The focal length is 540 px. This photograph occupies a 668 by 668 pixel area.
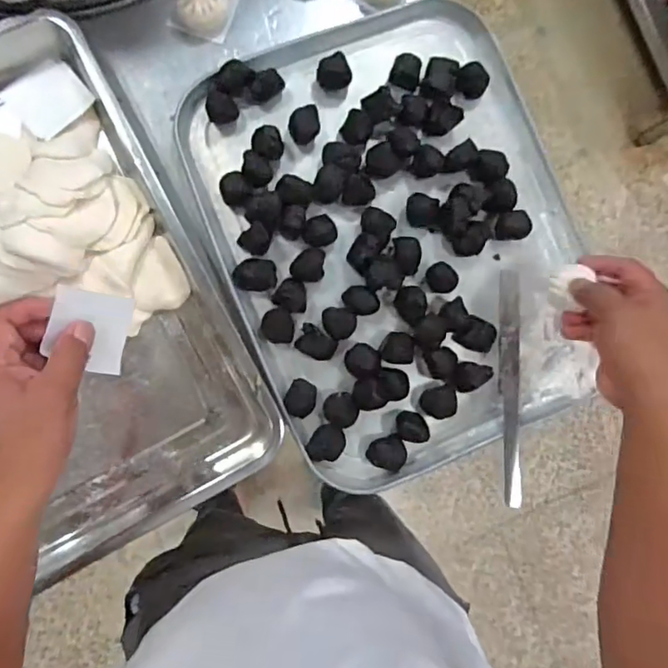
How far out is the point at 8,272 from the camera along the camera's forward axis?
19.47 inches

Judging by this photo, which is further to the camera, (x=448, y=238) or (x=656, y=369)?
(x=448, y=238)

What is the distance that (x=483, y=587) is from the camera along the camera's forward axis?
143.7 centimetres

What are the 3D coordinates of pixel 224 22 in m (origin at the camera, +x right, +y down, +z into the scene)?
(-0.117, -0.329, 0.557)

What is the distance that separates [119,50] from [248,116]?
0.15 metres

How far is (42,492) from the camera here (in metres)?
0.37

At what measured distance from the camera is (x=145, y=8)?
1.787ft

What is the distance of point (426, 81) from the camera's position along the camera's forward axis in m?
0.57

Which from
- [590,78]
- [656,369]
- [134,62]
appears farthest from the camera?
[590,78]

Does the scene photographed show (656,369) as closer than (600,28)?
Yes

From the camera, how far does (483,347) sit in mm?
556

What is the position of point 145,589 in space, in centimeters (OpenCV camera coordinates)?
(-21.2, 28.4, 60.2)

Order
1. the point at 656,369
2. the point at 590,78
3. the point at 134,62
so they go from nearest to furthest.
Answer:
the point at 656,369 < the point at 134,62 < the point at 590,78

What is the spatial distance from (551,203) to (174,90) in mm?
422

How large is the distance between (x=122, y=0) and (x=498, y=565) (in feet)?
4.75

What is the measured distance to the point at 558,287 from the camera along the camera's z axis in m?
0.52

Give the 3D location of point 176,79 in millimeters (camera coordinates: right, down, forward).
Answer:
(-168, -272, 559)

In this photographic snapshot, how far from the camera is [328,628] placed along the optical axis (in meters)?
0.34

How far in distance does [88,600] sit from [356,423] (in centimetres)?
111.7

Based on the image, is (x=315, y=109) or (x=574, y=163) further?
(x=574, y=163)

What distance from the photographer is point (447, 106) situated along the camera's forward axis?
56.4cm
